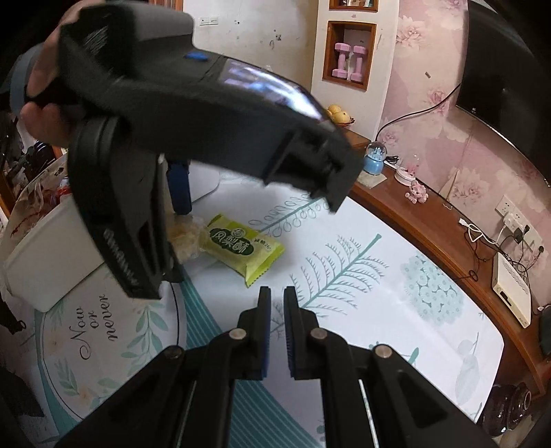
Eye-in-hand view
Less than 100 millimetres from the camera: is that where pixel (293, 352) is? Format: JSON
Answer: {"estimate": true}
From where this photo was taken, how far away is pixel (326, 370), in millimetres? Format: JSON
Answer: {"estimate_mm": 61}
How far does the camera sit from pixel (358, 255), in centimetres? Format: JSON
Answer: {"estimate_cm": 19.0}
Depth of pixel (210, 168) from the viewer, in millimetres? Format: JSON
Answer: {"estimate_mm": 222}
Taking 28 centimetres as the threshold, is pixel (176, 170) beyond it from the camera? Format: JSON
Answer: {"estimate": false}
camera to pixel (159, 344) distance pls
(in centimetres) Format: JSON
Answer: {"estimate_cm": 12.7}
